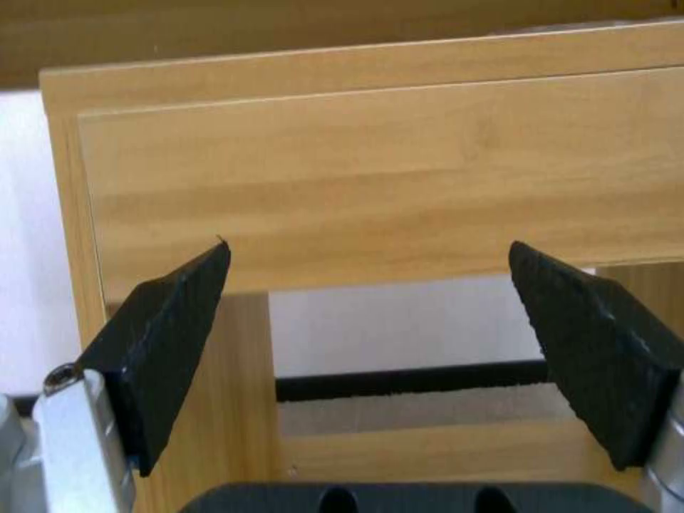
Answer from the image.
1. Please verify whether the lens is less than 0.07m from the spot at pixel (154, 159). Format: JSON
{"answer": false}
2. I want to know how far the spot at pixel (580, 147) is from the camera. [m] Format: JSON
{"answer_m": 0.139}
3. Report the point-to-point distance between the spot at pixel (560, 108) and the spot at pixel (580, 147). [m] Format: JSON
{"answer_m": 0.015}
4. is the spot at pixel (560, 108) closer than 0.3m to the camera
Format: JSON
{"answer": true}
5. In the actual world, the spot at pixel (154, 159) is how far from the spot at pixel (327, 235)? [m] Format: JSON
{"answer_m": 0.072}
